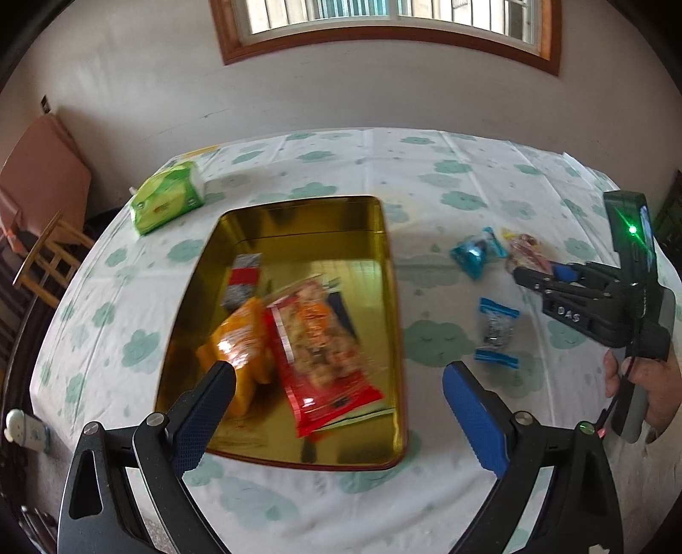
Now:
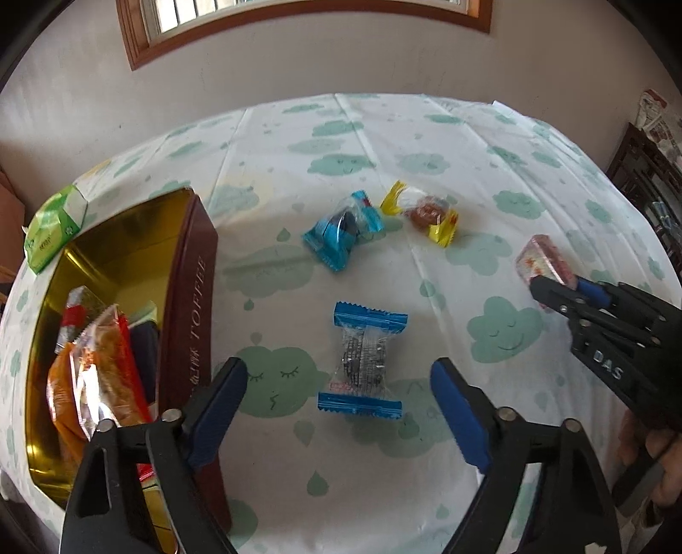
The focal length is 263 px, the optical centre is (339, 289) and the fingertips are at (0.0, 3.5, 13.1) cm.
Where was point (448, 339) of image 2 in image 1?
[537, 331]
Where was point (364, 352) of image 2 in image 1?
[500, 327]
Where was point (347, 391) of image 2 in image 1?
[491, 349]
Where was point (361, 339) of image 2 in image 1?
[498, 320]
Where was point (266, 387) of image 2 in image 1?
[435, 347]
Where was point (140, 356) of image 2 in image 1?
[339, 317]
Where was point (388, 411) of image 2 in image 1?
[511, 364]
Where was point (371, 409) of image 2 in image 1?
[504, 361]
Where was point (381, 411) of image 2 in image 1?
[508, 363]
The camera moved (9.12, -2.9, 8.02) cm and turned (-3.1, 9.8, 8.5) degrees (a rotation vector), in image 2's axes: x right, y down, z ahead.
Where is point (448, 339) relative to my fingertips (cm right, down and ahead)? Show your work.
Same point in image 1: (537, 331)
Lens distortion: large, but it has little effect on this depth
With the camera's turn undone = (537, 331) rotated by (3.1, -9.8, -8.5) degrees = (476, 290)
Shift in y = 290 - 339 = -49 px
Pixels from centre = 290 - 289 = 1 px
Depth = (focal length · move down - pixels from centre · move ahead) / shift = (263 · (-2.9) - 1 · 8.02) / (-49) = (-762.7 - 8.02) / (-49) = -770.72 / (-49) = 15.7 cm
Right of the camera ≈ 7.0 cm
Down from the camera ≈ 3.2 cm
Offset = (right, down, depth) - fingertips = (7.0, 3.2, 15.7) - (0.0, 3.5, 13.1) = (7.0, -0.3, 2.6) cm
Is that point where the fingertips would close? no
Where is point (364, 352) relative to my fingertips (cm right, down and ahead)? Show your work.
Same point in image 1: (500, 327)
Lens distortion: too large to triangulate
Depth ≈ 13.1 cm
Right of the camera = (x - centre x) · depth / focal length = (364 - 339) · 13.1 / 263 = 1.2 cm
Down from the camera = (y - centre y) · depth / focal length = (352 - 289) · 13.1 / 263 = 3.1 cm
Offset = (right, down, depth) - fingertips = (1.2, 3.1, 13.1) - (0.0, 3.5, 13.1) = (1.2, -0.4, 0.0) cm
Is that point where the fingertips would close? yes
